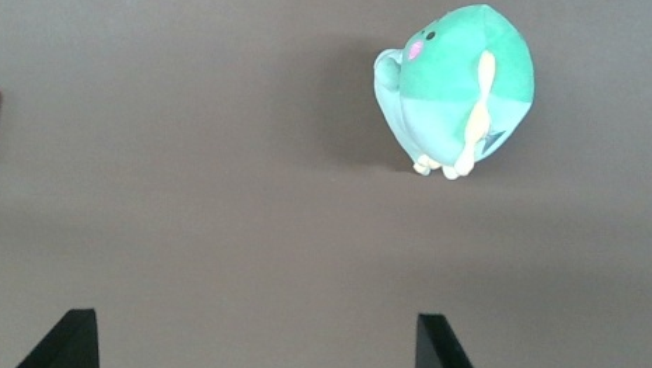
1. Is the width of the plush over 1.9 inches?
yep
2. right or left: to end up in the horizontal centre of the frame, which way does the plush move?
left
